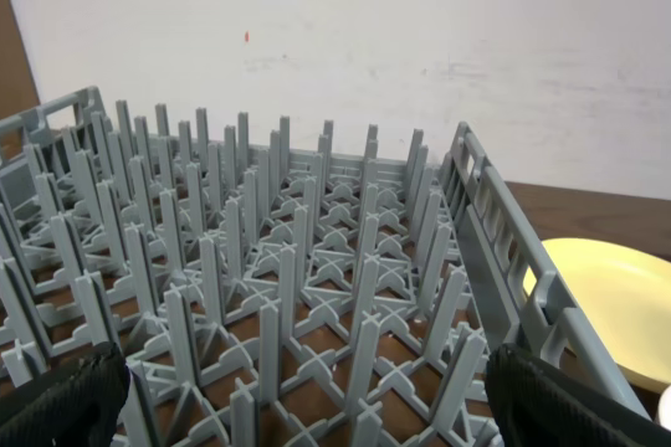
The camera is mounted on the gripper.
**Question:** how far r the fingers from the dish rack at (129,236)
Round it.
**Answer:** 21 centimeters.

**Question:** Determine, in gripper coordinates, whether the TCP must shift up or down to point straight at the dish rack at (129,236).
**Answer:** Down.

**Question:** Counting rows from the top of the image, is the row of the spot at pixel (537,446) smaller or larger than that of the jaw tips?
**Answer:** Larger.

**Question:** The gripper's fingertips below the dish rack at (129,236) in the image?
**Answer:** Yes.

